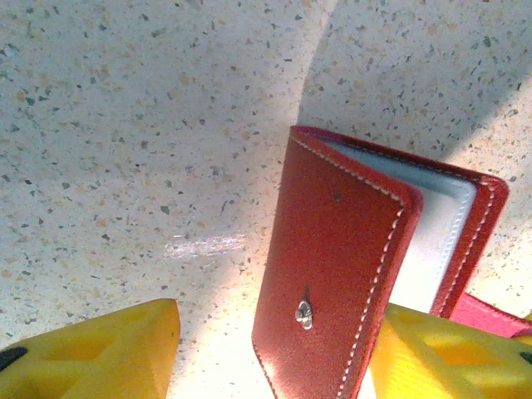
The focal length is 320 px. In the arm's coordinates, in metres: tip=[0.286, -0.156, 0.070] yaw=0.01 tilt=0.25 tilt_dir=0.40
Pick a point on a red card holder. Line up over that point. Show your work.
Red card holder: at (332, 274)
Going straight down, the gripper lands at: (240, 226)
Offset right in the image ≈ 0.020 m
Offset up in the image ≈ 0.009 m, ignoring height (the point only appears below the landing spot because of the viewpoint)
Image right, in the arm's axes = (cos(yaw), sin(yaw)) = (cos(0.01), sin(0.01)) = (1.000, 0.010)
Image up, in the arm's axes = (-sin(yaw), cos(yaw)) = (-0.010, 1.000)
Move = offset right * image right + offset up * image up = 0.020 * (1.000, 0.010) + 0.009 * (-0.010, 1.000) = (0.020, 0.009) m
Goal = tip + move = (0.286, -0.156) + (0.020, 0.009) = (0.306, -0.147) m
Length of the move = sqrt(0.020^2 + 0.009^2) = 0.022 m
Lined up before moving (within 0.02 m)? 0.022 >= 0.02, so no
